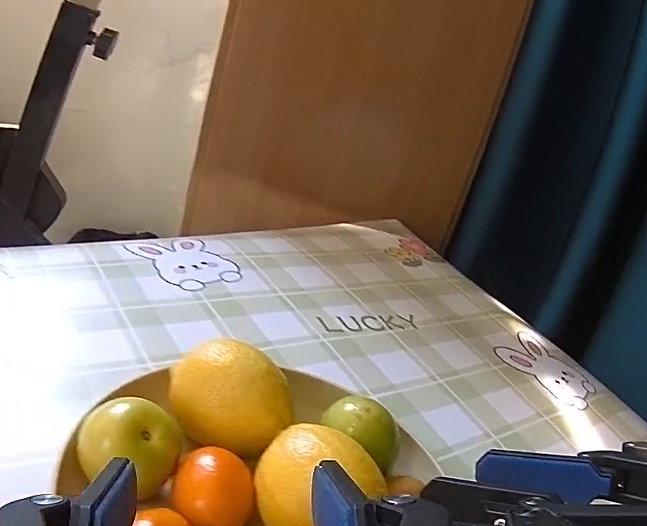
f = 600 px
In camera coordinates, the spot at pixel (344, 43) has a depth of 59.4 cm.
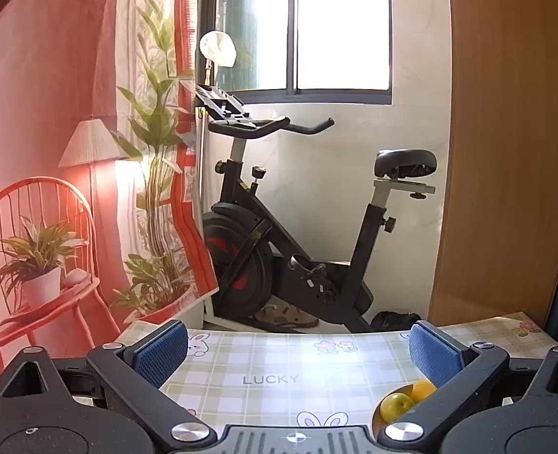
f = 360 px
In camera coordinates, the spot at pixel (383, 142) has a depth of 136.7 cm.
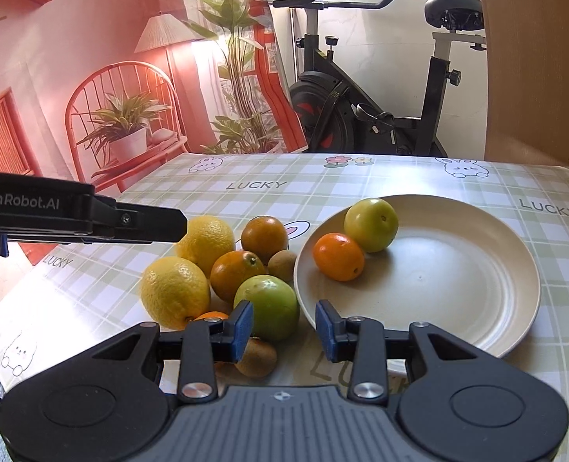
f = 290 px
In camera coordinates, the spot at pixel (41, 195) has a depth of 7.8 cm.
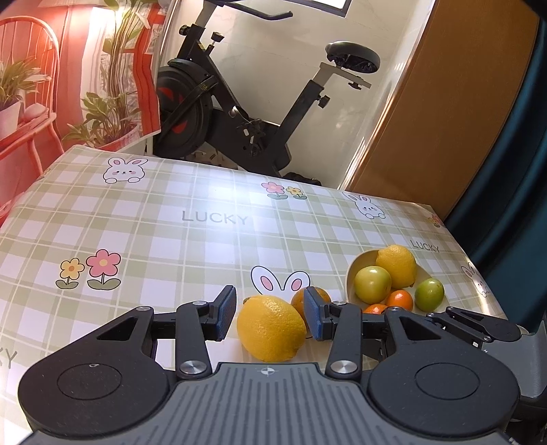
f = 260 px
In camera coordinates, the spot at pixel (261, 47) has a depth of 102.7 cm.
